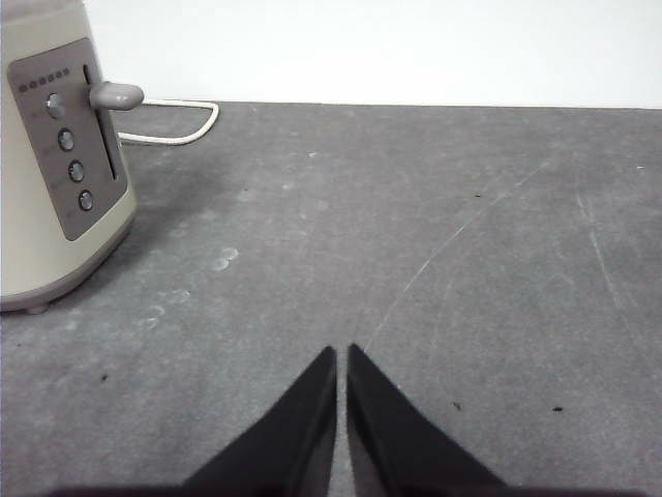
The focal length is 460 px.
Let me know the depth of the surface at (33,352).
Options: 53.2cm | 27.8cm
27.8cm
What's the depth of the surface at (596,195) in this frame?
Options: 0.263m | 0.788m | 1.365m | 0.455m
0.455m
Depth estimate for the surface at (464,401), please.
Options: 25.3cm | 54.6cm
25.3cm
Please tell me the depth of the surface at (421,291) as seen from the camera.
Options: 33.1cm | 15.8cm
33.1cm
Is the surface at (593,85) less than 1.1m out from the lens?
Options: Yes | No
Yes
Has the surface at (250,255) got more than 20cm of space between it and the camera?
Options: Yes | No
Yes
